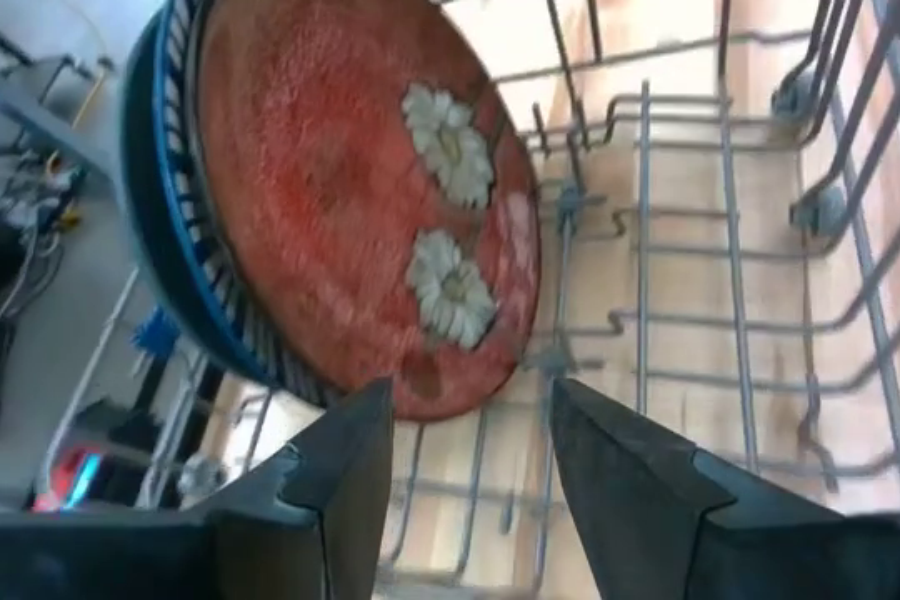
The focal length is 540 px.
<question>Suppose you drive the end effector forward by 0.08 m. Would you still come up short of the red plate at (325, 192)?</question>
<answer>Yes</answer>
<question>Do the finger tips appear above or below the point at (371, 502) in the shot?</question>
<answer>Above</answer>
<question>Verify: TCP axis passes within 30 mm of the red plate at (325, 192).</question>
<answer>No</answer>
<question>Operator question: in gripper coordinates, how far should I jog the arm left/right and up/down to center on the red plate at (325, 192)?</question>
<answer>Left by 0.051 m, up by 0.024 m</answer>
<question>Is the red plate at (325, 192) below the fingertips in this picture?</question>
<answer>No</answer>
